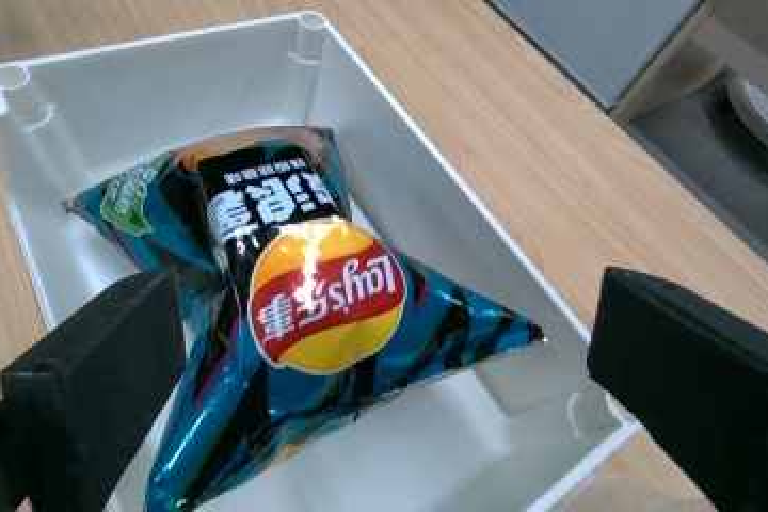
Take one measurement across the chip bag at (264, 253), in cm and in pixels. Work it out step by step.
True span ≈ 12.6 cm
Edge pixels: (212, 143), (345, 422)
Span in pixels = √((345 - 212)² + (422 - 143)²) = 309 px
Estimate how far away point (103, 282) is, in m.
0.258
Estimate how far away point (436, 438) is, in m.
0.248
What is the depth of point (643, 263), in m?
0.342
